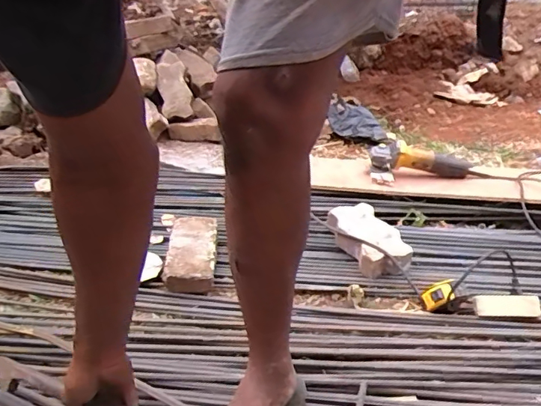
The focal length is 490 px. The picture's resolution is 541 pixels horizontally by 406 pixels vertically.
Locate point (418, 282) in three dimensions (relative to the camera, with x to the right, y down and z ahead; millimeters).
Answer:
(329, 176, 1108)

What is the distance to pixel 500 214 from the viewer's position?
55.07 inches

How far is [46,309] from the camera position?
1020 millimetres

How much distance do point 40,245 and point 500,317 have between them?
1109 millimetres

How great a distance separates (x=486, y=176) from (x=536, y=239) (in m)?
0.24

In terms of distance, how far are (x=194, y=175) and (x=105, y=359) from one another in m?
0.98

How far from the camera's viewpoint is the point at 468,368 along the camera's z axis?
0.92m

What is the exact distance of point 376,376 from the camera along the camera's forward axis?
864mm

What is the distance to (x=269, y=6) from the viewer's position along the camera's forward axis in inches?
16.43

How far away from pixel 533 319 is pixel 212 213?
2.680 feet

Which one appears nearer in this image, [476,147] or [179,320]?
[179,320]

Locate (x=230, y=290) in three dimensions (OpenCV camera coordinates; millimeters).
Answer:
(-93, 199, 1112)

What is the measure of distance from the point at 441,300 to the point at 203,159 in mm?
918

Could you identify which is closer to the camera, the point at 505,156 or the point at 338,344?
the point at 338,344

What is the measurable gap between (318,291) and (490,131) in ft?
5.12

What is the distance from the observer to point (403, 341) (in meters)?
0.98

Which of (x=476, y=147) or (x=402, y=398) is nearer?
(x=402, y=398)

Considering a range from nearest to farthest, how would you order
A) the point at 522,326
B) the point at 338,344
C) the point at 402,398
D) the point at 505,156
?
the point at 402,398 < the point at 338,344 < the point at 522,326 < the point at 505,156

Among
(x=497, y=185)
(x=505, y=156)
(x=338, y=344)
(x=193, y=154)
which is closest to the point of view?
(x=338, y=344)

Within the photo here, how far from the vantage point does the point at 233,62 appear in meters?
0.43

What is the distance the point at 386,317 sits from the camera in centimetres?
104.8

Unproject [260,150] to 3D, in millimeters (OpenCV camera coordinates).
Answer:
(-10, -49, 455)

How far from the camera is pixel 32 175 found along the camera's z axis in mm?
1502
